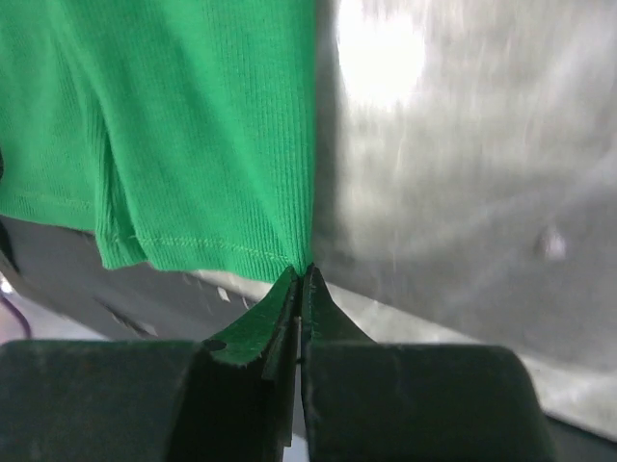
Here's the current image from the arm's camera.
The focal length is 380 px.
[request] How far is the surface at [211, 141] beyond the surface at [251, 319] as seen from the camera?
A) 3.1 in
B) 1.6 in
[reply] B
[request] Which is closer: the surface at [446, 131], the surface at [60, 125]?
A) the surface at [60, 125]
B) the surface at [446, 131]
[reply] B
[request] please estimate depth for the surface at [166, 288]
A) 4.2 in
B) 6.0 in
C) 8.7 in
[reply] C
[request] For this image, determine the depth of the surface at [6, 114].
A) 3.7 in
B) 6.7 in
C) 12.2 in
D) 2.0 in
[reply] B
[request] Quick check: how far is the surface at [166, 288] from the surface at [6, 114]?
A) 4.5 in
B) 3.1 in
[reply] A
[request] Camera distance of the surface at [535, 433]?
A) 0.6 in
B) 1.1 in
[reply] B
